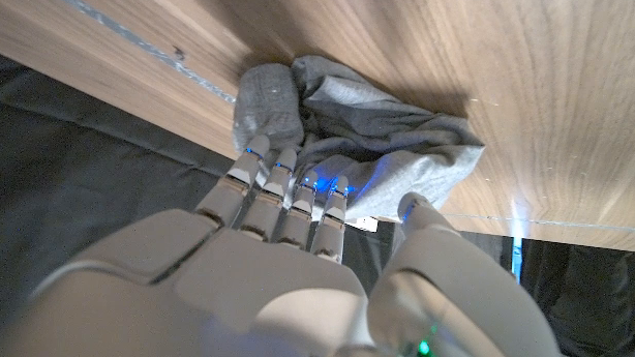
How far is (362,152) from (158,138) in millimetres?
450

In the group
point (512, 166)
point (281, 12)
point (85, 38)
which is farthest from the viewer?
point (512, 166)

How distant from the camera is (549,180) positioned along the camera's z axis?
32.3 centimetres

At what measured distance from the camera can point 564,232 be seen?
53.4 cm

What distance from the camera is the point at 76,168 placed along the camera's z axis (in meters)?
0.374

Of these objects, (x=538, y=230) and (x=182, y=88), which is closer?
(x=182, y=88)

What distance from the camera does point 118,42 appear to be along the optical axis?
235 mm

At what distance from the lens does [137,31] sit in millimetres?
214

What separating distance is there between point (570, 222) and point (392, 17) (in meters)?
0.572

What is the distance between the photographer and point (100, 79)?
319 mm

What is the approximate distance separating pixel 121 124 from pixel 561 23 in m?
0.580

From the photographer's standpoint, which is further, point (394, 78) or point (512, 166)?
point (512, 166)

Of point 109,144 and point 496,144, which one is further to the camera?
point 109,144

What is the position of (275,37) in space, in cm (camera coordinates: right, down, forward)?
(-3.5, -10.6, 18.9)

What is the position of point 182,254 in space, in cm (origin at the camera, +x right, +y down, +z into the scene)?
(-3.9, 2.0, 6.3)

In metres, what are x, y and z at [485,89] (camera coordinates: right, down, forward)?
(0.138, -0.067, 0.197)

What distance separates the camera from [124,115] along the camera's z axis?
1.386ft

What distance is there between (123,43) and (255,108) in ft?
0.595

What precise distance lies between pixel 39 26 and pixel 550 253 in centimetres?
200.3

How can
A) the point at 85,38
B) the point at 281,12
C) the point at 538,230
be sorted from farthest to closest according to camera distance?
the point at 538,230, the point at 85,38, the point at 281,12

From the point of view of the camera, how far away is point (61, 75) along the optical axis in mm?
333

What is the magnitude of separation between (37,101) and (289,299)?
539 millimetres

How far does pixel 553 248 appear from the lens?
1.316m
